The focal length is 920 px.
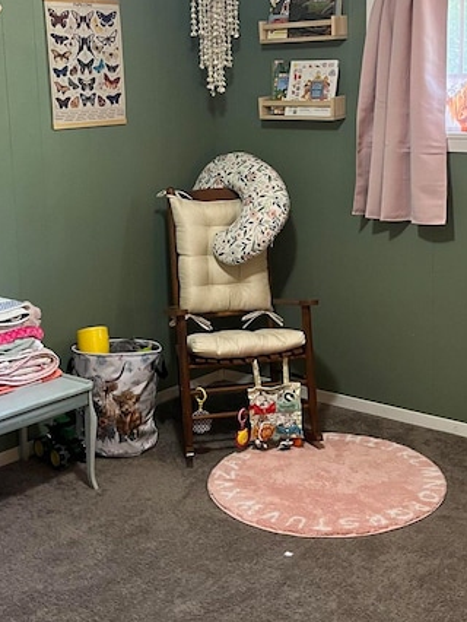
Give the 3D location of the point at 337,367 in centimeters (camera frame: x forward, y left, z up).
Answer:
(446, -50, -27)

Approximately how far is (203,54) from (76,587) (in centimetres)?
256

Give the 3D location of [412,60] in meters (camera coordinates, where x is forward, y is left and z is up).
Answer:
(3.77, -0.75, 1.05)

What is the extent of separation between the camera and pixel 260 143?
4.51m

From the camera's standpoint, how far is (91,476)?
367 centimetres

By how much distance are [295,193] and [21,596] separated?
7.44 ft

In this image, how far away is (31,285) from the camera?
13.0 feet

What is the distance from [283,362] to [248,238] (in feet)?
1.88

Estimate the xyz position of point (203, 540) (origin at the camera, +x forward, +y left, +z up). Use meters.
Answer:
(3.27, 0.10, -0.78)

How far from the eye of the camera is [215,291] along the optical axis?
4.19 meters

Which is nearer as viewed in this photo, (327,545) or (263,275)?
(327,545)

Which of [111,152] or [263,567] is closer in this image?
[263,567]

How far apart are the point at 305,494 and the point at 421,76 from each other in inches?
68.9

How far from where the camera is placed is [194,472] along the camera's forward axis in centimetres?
381

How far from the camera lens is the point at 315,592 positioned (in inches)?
116

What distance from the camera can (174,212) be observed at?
414 cm

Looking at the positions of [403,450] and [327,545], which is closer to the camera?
[327,545]

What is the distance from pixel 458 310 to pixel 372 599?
1.51 m

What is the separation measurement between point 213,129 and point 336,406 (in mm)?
1519

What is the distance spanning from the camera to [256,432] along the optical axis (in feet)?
13.0

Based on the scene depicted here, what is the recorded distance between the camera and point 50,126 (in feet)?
12.8
